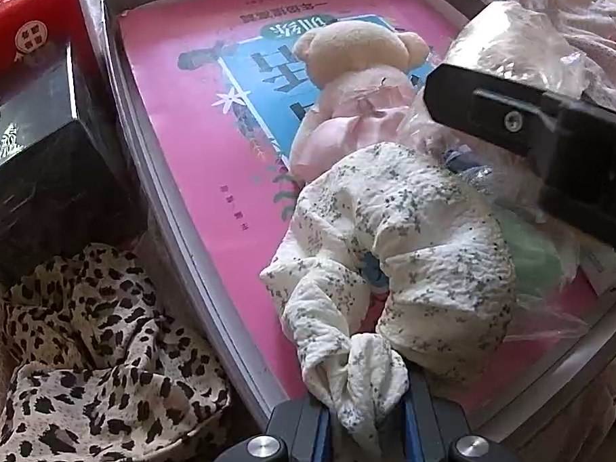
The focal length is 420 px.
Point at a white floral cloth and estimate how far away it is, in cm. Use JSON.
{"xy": [408, 240], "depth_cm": 11.2}
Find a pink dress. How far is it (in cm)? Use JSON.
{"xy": [358, 85], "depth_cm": 15.6}
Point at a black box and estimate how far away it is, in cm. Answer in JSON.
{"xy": [29, 173], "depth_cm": 10.1}
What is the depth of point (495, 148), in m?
0.12
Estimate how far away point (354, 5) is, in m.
0.24
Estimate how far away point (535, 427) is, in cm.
11.9
